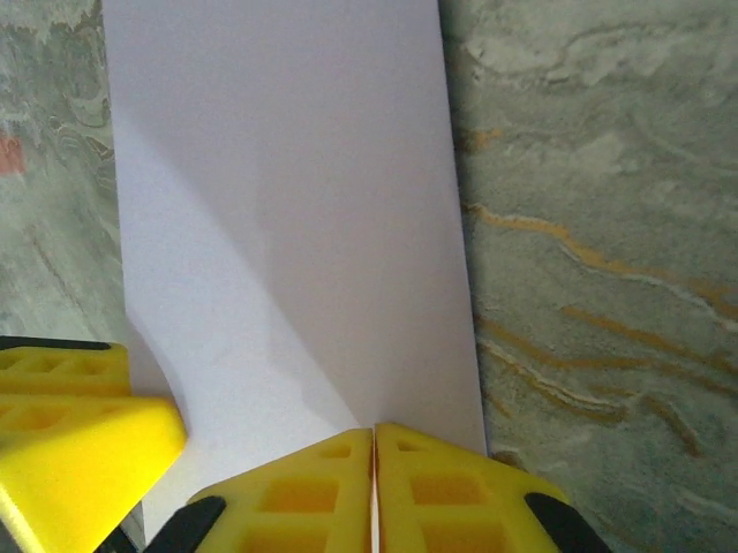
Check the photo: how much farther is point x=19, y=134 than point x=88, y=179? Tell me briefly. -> By about 6.2 centimetres.
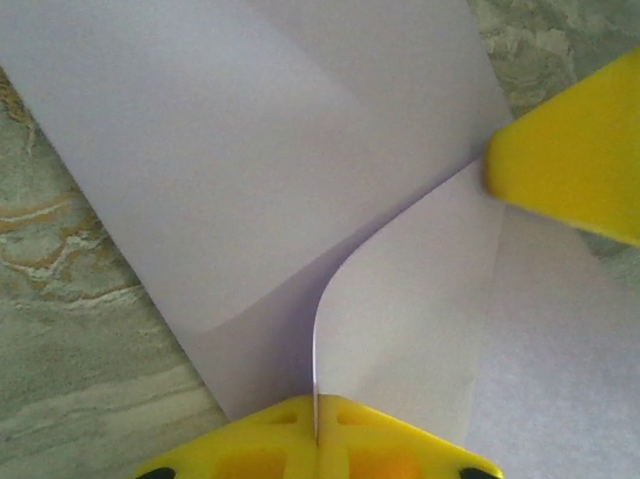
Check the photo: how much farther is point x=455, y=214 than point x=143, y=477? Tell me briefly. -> By about 4.8 centimetres.
